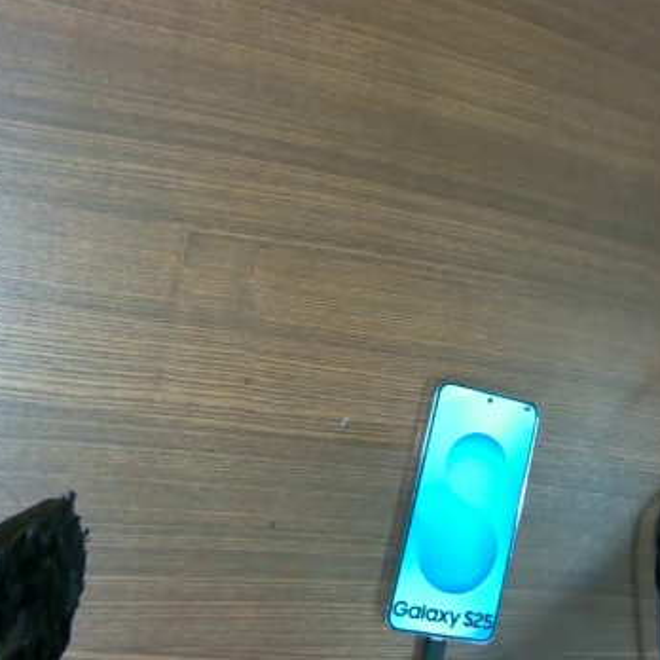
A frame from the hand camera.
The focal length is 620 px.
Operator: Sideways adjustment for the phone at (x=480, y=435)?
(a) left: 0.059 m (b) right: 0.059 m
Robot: (b) right: 0.059 m
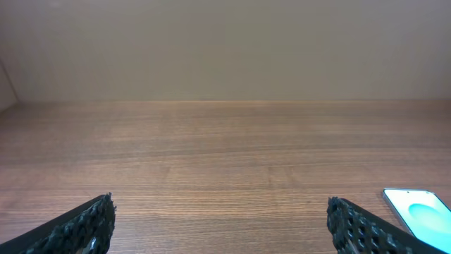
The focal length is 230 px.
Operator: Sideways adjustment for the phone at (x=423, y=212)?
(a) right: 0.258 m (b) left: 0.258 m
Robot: (a) right: 0.258 m
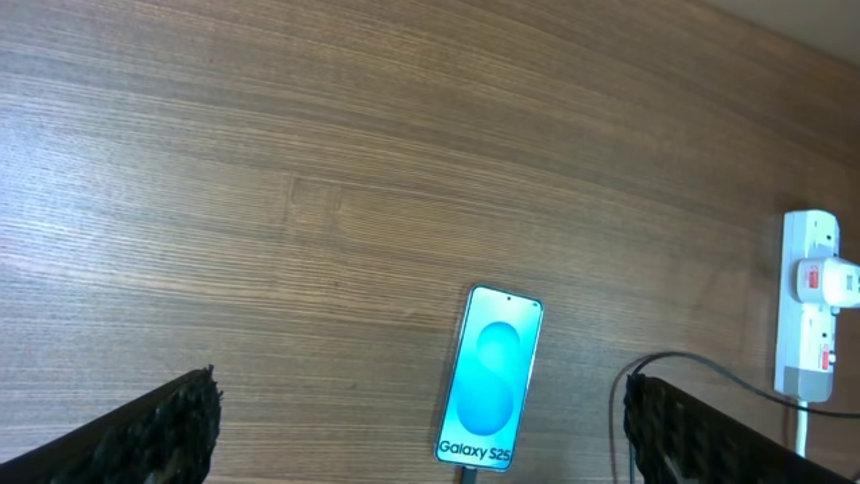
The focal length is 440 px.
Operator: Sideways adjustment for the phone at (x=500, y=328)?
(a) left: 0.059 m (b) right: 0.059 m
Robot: (b) right: 0.059 m
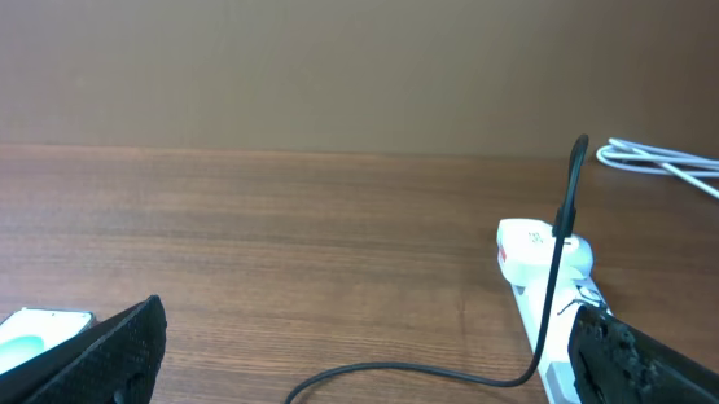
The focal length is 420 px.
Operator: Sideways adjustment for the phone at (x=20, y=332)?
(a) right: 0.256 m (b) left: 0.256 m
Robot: (b) left: 0.256 m
